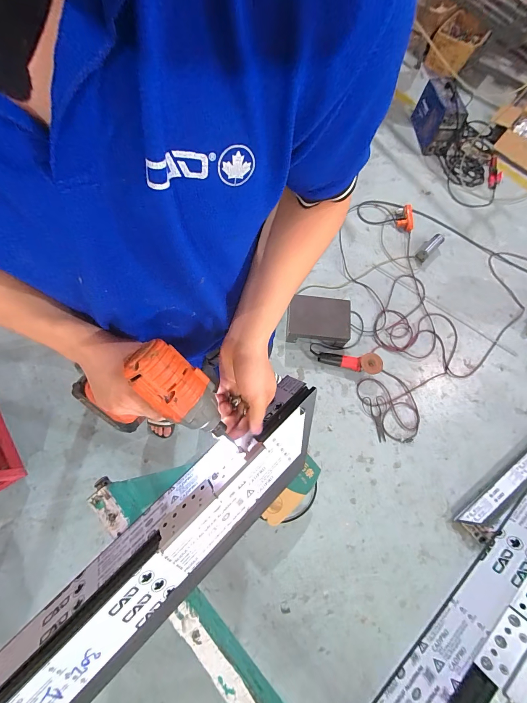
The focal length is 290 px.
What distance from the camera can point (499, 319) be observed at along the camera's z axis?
61.53 inches

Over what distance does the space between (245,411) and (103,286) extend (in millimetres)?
232

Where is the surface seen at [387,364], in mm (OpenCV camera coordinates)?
(607, 65, 1439)

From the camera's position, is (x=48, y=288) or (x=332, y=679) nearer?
(x=48, y=288)

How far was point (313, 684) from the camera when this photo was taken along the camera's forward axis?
1012 millimetres

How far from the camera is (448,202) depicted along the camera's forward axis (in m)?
1.852

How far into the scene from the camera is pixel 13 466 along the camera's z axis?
114.9cm

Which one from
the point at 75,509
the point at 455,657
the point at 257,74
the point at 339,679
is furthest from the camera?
the point at 75,509

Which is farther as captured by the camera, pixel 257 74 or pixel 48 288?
pixel 48 288

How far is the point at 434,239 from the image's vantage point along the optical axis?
1682 millimetres

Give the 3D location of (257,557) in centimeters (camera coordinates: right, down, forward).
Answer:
(-2.5, 83.1, 119.0)

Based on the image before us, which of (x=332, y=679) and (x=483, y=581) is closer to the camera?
(x=483, y=581)

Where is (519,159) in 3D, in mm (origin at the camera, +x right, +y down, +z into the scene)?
(1707, -1279, 1963)

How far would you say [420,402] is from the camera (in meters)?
1.400

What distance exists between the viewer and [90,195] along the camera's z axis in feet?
0.686

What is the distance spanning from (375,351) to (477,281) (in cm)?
77.9

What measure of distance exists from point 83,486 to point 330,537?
3.402ft

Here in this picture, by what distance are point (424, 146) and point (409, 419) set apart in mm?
1719

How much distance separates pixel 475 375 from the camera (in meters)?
1.447

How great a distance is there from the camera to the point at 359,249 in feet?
5.418

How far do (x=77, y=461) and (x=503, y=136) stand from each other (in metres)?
3.161

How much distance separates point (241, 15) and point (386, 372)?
144.1cm

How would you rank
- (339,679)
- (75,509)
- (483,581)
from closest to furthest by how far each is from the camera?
(483,581), (339,679), (75,509)
